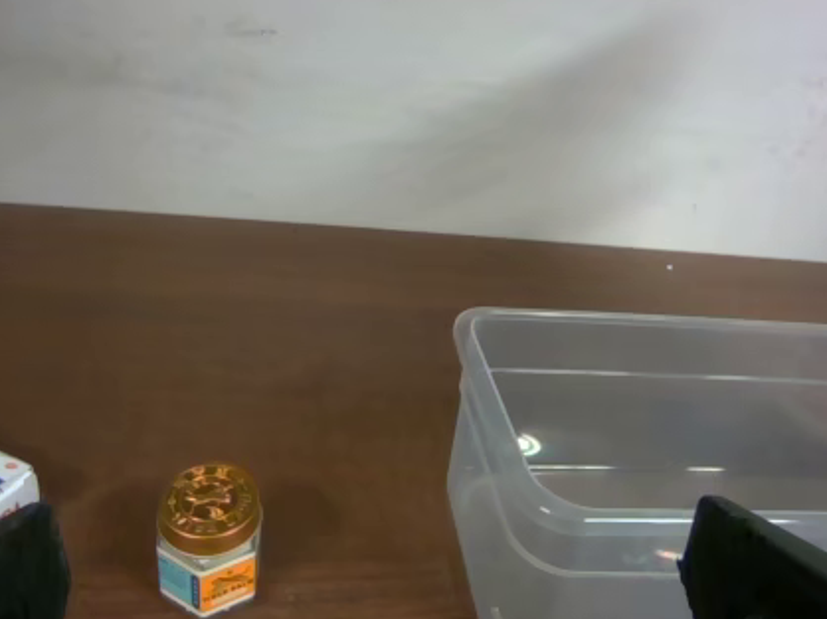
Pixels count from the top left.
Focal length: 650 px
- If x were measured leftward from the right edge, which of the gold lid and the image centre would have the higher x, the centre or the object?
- The object.
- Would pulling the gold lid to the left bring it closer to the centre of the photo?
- No.
